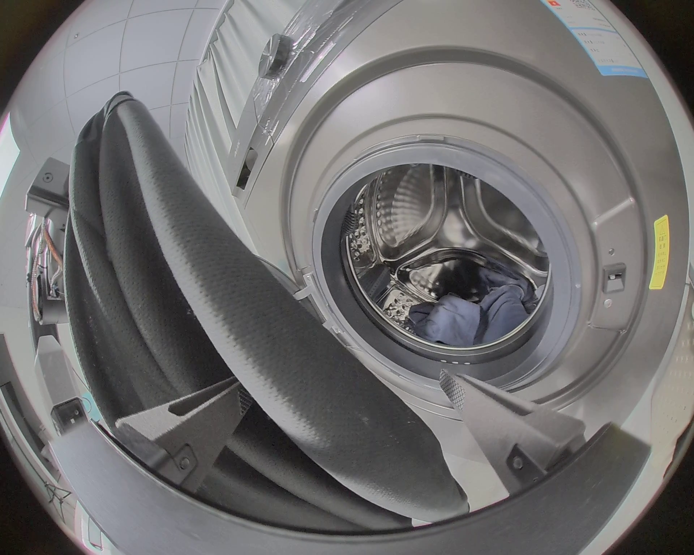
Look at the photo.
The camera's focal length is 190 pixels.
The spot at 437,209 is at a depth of 39 cm.
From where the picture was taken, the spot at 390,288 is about 57 cm away.
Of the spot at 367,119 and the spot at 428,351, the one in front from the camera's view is the spot at 367,119.
